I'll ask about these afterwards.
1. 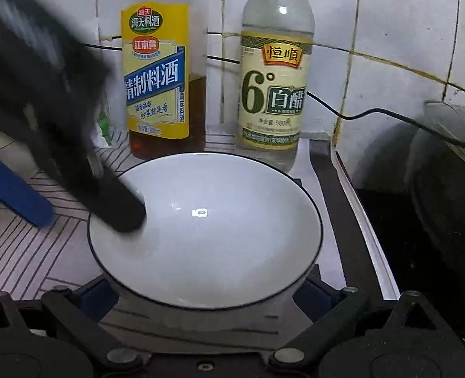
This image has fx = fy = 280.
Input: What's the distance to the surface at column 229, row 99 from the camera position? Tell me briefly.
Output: About 326 millimeters.
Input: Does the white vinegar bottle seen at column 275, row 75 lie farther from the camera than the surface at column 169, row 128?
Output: No
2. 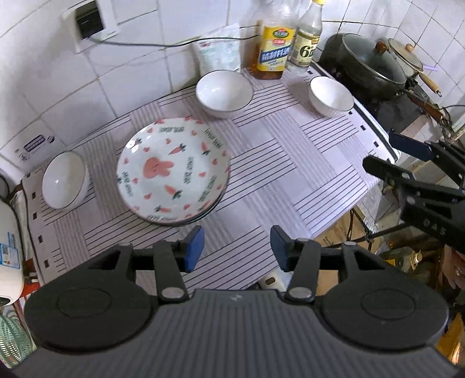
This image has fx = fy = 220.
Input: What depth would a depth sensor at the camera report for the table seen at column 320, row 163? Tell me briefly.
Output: 435 millimeters from the camera.
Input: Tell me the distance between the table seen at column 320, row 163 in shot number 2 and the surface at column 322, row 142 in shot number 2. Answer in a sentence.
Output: That's roughly 58 millimeters.
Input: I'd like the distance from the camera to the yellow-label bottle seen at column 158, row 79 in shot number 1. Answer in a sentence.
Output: I'd say 233 millimeters.
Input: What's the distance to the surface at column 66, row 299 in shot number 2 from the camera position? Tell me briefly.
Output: Roughly 47 millimeters from the viewpoint.
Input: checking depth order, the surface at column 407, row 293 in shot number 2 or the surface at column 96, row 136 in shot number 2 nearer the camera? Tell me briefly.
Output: Closer: the surface at column 407, row 293 in shot number 2
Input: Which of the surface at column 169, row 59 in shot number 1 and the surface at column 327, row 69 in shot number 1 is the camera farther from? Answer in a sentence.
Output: The more distant is the surface at column 327, row 69 in shot number 1.
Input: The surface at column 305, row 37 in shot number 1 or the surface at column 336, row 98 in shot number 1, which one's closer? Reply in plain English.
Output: Going with the surface at column 305, row 37 in shot number 1.
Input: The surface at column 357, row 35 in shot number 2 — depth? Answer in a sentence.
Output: The depth is 523 millimeters.
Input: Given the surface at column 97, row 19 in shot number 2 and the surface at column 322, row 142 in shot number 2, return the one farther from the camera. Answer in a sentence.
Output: The surface at column 322, row 142 in shot number 2 is the farther one.
